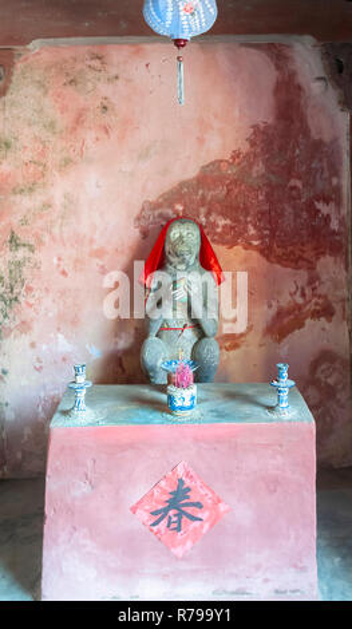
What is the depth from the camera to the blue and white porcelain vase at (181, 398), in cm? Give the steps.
Opposite edges: (180, 387), (180, 416)
Actual span across the view ≈ 14.7 cm
Apparent span = 416 - 387 = 29 px
Focal length ≈ 500 px
Depth = focal length · actual span / apparent span = 500 · 14.7 / 29 = 253.4 cm
